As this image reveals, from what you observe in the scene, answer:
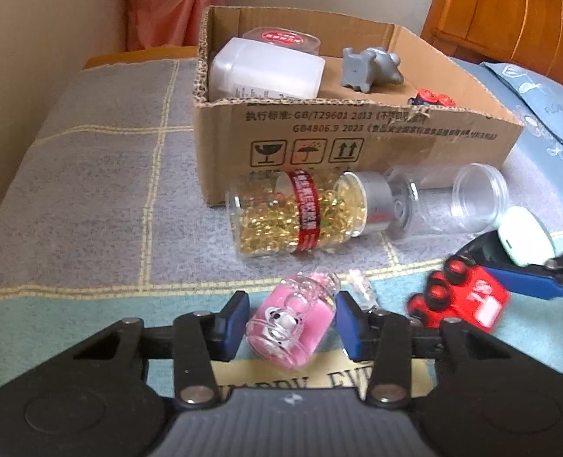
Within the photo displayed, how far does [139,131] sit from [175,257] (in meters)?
0.130

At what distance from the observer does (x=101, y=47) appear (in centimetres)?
49.6

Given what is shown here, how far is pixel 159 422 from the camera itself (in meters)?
0.051

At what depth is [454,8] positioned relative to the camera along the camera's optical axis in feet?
2.382

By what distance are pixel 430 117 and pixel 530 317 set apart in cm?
16.2

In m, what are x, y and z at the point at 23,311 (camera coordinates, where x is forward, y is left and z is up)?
(0.140, 0.149, -0.049)

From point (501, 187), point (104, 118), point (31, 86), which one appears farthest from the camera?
point (31, 86)

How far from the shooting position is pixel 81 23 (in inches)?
15.04

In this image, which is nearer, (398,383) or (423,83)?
(398,383)

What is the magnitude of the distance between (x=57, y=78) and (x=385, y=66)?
1.437ft

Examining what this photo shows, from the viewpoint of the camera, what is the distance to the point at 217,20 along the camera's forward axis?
30.6cm

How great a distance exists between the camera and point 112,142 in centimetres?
23.3

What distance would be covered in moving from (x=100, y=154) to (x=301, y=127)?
0.162 m

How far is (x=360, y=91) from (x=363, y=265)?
0.198m

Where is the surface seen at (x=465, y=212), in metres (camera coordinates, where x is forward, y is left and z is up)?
(0.222, -0.141, 0.012)

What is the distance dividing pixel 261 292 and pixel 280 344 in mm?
48

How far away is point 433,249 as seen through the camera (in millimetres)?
210

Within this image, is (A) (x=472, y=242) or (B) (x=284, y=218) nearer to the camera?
(B) (x=284, y=218)

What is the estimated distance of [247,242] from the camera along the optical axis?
177 millimetres

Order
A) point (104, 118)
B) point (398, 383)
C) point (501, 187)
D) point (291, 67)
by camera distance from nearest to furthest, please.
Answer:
point (398, 383)
point (501, 187)
point (291, 67)
point (104, 118)

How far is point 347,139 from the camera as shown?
18.2 centimetres

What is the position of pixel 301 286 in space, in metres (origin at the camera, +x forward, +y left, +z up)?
(0.146, -0.009, -0.026)

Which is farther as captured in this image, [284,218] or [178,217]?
[178,217]
